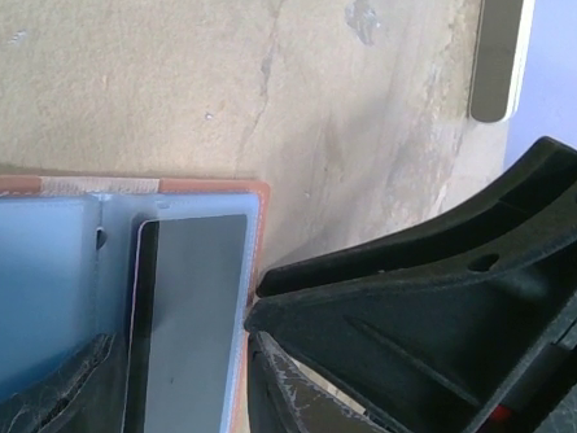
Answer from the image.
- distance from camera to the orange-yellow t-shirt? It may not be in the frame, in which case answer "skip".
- skip
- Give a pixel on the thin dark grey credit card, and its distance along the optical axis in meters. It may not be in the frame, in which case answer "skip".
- column 182, row 336, 0.167 m
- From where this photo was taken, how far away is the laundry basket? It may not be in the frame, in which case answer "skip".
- skip
